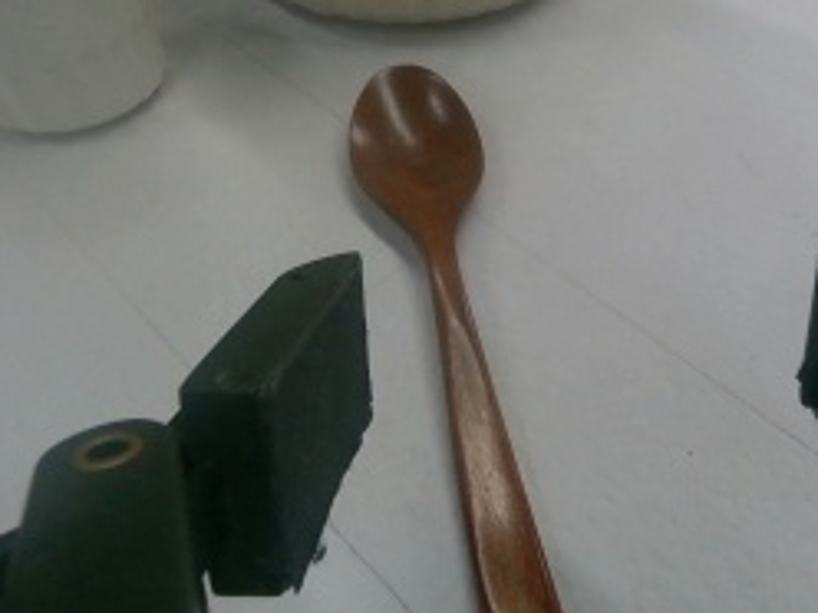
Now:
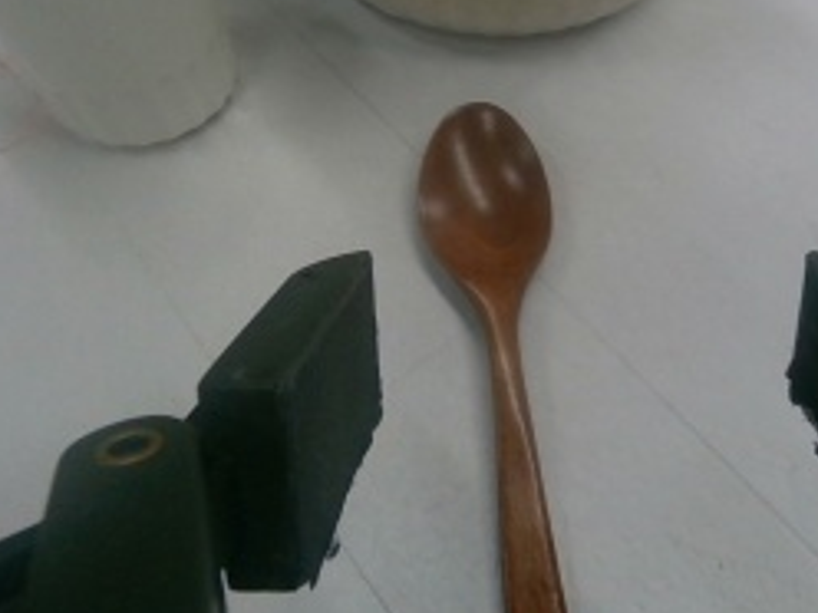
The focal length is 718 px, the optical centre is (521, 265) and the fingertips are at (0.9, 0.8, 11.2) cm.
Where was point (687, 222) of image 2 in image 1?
[619, 160]
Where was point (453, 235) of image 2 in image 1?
[385, 175]
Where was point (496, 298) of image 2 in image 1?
[431, 226]
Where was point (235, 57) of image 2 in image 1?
[164, 56]
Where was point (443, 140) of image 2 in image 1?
[370, 95]
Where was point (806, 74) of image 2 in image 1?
[718, 39]
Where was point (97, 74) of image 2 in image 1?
[16, 46]
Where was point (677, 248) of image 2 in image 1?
[612, 182]
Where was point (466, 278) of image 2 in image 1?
[400, 213]
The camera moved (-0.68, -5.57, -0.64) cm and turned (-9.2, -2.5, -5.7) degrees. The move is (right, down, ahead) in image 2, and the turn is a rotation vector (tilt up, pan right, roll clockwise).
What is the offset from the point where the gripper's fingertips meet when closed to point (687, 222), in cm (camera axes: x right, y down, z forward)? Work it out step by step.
Match in image 1: (619, 160)
Lens distortion: small
With the camera's turn undone = (619, 160) rotated by (9.2, 2.5, 5.7) degrees = (672, 50)
Parallax in y = 50 - 222 = -172 px
Pixels from centre = 50 - 265 = -215 px
Depth = (focal length · move down - pixels from centre · move ahead) / parallax = (718 · (-5.57) - (-215) · (-0.64)) / (-172) = (-3999.26 - 137.6) / (-172) = -4136.86 / (-172) = 24.1 cm
Right of the camera = (x - centre x) · depth / focal length = (687 - 521) · 24.1 / 718 = 5.6 cm
Down from the camera = (y - centre y) · depth / focal length = (222 - 265) · 24.1 / 718 = -1.4 cm
From the fingertips = (right, down, depth) - fingertips = (5.6, -1.4, 24.1) - (0.9, 0.8, 11.2) = (4.7, -2.2, 12.9) cm
Between the fingers? no
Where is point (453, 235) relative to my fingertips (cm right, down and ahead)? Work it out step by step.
Match in image 1: (385, 175)
Lens distortion: small
With the camera's turn undone = (385, 175) rotated by (9.2, 2.5, 5.7) degrees = (429, 44)
Parallax in y = 44 - 235 = -191 px
Pixels from centre = 44 - 265 = -221 px
Depth = (focal length · move down - pixels from centre · move ahead) / parallax = (718 · (-5.57) - (-221) · (-0.64)) / (-191) = (-3999.26 - 141.44) / (-191) = -4140.7 / (-191) = 21.7 cm
Right of the camera = (x - centre x) · depth / focal length = (453 - 521) · 21.7 / 718 = -2.1 cm
Down from the camera = (y - centre y) · depth / focal length = (235 - 265) · 21.7 / 718 = -0.9 cm
From the fingertips = (right, down, depth) - fingertips = (-2.1, -0.9, 21.7) - (0.9, 0.8, 11.2) = (-3.0, -1.7, 10.5) cm
Between the fingers? no
